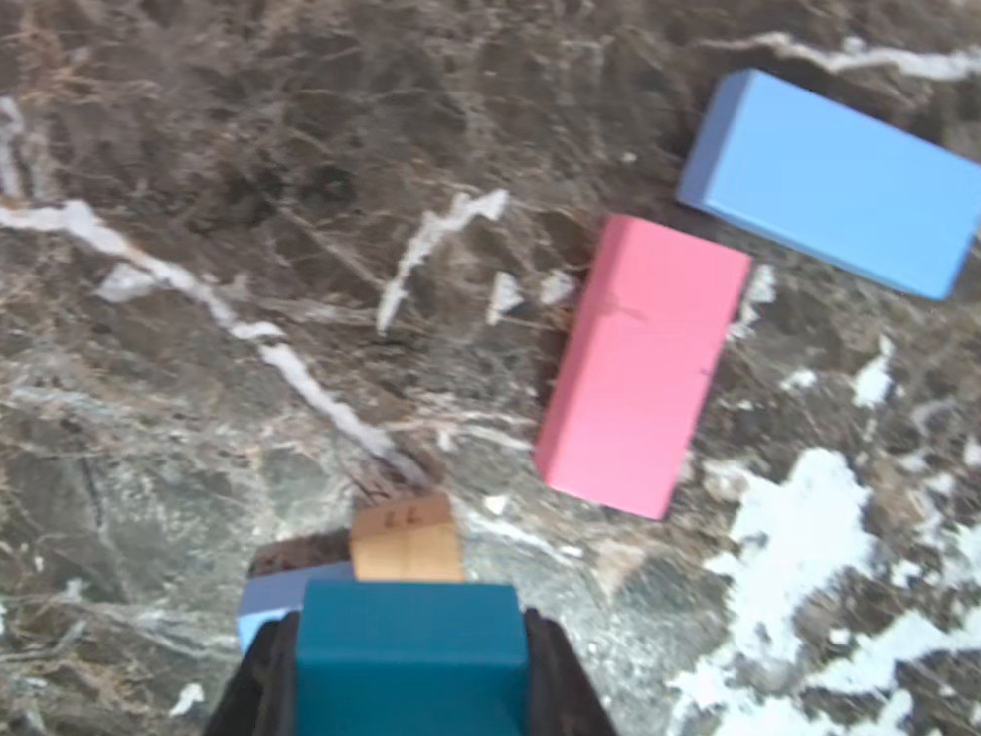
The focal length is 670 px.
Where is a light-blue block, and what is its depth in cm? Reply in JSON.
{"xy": [799, 169], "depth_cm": 14.4}
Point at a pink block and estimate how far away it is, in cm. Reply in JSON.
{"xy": [666, 281], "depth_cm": 14.6}
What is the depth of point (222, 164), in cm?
15.4
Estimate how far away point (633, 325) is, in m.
0.15
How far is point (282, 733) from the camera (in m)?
0.07
